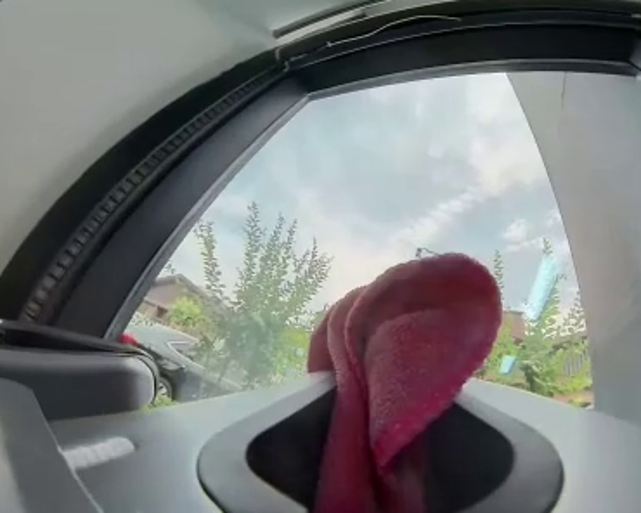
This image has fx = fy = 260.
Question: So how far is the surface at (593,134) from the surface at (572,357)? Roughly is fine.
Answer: 173 centimetres

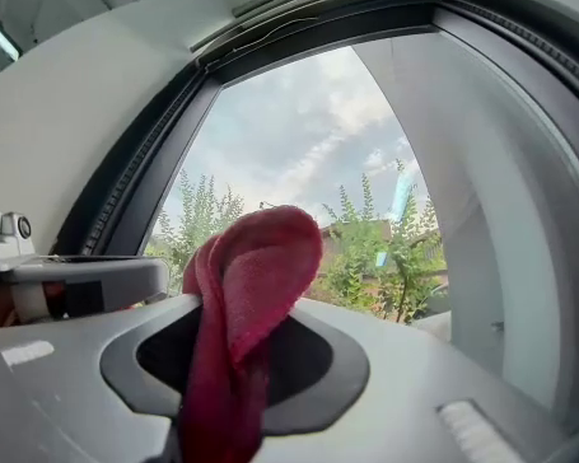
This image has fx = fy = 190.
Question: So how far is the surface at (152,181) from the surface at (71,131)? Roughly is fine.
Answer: 17 centimetres

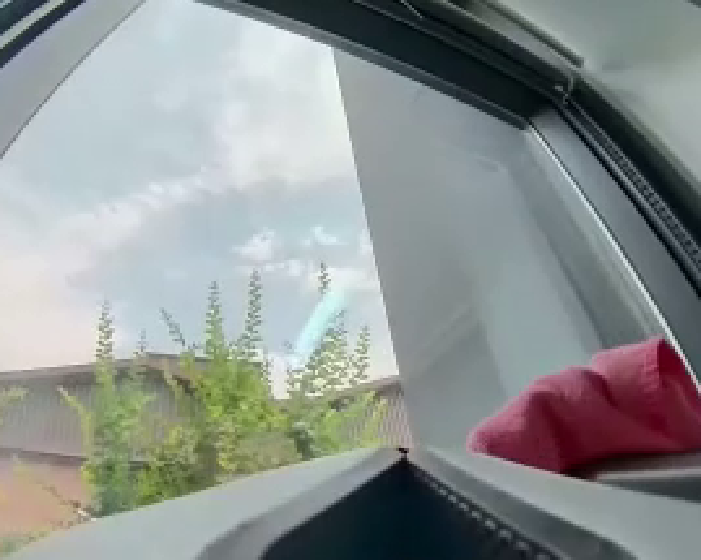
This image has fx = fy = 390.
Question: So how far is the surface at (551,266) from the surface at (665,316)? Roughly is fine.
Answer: 26 centimetres

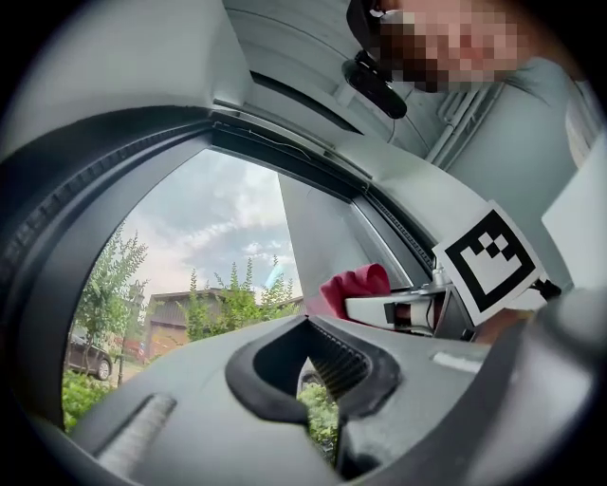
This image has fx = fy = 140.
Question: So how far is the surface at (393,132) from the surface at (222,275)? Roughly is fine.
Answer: 308 centimetres

